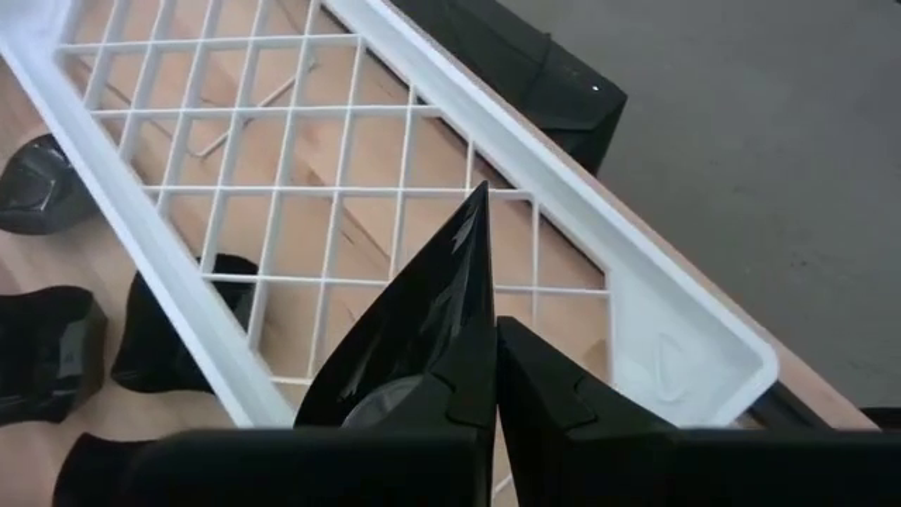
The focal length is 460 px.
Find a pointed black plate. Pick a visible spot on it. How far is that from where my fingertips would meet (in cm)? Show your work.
Where the fingertips would meet: at (493, 334), depth ≈ 10.9 cm
Pointed black plate: at (51, 317), depth ≈ 31.5 cm
Ahead = object depth - fingertip depth = 31.5 - 10.9 = 20.6 cm
Right of the fingertips ≈ -28.6 cm
Down from the fingertips ≈ 2.4 cm
Total distance = √(ahead² + right² + down²) = √(20.6² + (-28.6)² + 2.4²) = 35.3 cm
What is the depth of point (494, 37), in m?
0.754
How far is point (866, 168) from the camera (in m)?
1.073
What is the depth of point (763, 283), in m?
1.051
